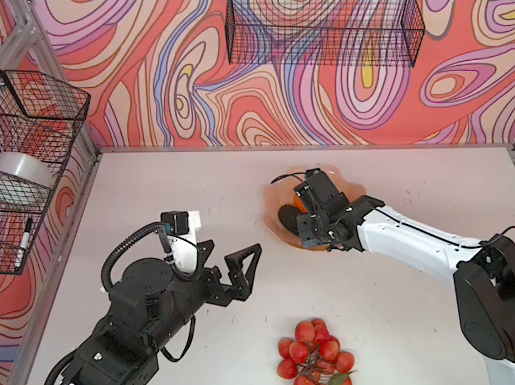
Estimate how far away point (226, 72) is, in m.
1.11
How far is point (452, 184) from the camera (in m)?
1.17
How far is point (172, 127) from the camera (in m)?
1.23
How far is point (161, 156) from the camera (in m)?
1.27
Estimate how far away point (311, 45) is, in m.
1.06
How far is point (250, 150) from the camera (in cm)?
127.7
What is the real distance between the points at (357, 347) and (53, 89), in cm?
77.2
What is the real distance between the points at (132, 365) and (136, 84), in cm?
79.3
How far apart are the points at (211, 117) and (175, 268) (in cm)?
67.6
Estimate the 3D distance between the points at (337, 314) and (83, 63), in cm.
82.6
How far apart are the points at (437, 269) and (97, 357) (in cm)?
42.7
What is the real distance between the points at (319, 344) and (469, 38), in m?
0.76
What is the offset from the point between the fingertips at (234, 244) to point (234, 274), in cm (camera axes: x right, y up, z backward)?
1.1, -3.1, 9.7
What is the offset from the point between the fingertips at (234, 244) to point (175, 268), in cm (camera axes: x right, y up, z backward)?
-6.7, -1.9, 10.9
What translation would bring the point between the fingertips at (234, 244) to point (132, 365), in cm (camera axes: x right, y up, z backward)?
-9.2, -11.5, 20.4
